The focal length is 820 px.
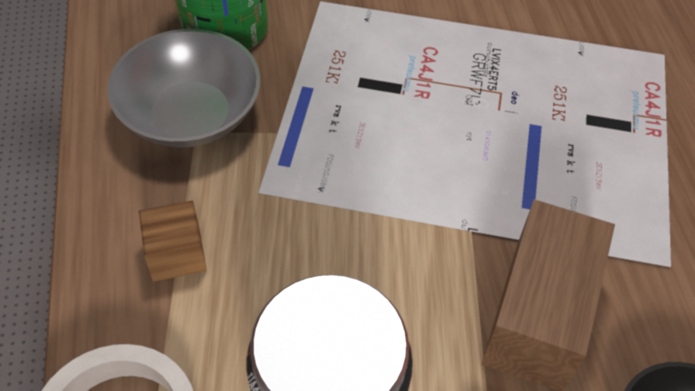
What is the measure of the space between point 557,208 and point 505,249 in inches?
2.49

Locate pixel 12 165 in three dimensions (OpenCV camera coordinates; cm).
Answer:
(-67.4, -6.0, 164.4)

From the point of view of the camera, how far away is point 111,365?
501 millimetres

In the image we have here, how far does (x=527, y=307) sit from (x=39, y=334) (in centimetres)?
116.3

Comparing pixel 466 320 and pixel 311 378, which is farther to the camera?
pixel 466 320

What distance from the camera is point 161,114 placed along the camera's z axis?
63.4 centimetres

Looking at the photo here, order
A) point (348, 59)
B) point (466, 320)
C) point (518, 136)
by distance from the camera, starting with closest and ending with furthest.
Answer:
point (466, 320), point (518, 136), point (348, 59)

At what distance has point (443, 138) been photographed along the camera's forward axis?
632 mm

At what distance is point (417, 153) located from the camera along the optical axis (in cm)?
62.2

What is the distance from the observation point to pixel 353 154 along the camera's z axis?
62.1cm

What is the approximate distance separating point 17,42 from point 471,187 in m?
1.529

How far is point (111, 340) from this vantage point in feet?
1.745

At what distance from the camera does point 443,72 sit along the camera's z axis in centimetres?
67.1

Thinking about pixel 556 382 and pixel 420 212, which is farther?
pixel 420 212

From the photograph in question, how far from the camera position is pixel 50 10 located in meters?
1.901

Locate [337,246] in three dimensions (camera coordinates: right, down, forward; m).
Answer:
(-0.007, 0.036, 0.574)

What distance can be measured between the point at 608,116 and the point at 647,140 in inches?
1.37
